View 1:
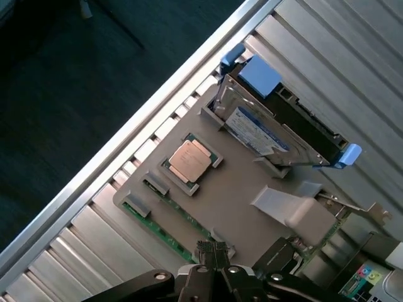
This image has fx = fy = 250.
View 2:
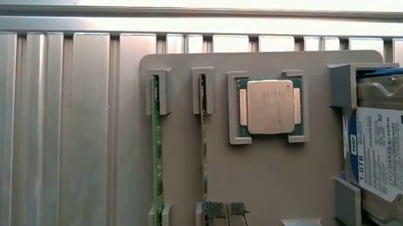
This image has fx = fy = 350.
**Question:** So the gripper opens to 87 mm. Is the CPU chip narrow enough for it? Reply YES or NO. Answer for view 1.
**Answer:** YES

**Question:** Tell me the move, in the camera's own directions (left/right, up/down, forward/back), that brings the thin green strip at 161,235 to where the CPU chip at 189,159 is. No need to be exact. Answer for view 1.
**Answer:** Right: 34 mm, up: 90 mm, forward: 12 mm

